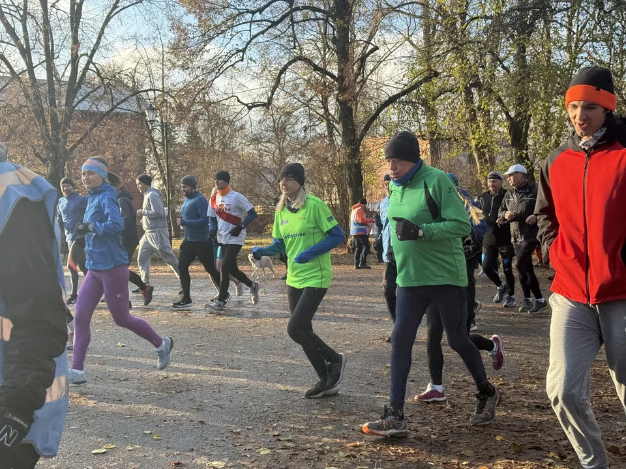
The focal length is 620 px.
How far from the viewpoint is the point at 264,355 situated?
691cm

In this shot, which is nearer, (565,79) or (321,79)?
(565,79)

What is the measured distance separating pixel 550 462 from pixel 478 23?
45.1 ft

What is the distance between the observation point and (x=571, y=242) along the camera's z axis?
3.11 metres

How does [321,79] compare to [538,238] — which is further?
[321,79]

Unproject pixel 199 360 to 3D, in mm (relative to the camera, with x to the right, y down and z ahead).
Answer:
(-1234, 1368, 6754)

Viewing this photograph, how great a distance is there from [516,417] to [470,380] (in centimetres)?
108

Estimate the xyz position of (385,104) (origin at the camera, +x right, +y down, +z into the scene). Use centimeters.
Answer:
(231, -414, 1981)

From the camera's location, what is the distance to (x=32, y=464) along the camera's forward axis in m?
2.09

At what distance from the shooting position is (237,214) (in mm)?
10062

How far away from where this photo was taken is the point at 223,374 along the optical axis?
6.14 metres

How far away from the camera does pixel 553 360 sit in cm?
313

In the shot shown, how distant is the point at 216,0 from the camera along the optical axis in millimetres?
18734

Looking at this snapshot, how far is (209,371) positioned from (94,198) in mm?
2080

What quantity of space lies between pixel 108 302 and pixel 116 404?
3.54 ft

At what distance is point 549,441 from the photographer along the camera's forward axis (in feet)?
13.8

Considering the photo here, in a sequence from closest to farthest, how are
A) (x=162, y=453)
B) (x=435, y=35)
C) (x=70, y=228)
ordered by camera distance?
1. (x=162, y=453)
2. (x=70, y=228)
3. (x=435, y=35)

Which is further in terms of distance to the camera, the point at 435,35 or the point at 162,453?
the point at 435,35

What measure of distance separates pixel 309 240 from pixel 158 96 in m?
18.5

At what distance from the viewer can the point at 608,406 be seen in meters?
4.95

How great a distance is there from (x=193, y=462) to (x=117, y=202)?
319cm

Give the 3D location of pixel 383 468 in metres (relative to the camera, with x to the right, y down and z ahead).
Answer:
(0.43, 1.43, 3.81)

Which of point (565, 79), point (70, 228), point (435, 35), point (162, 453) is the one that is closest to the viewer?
point (162, 453)
